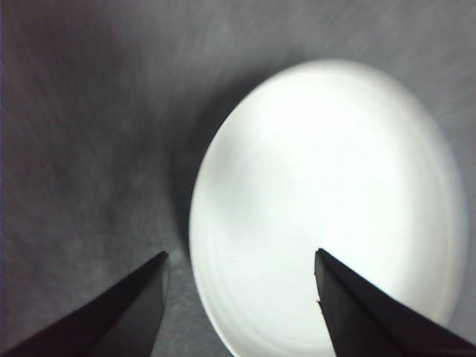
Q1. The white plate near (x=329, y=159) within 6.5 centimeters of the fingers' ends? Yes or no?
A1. No.

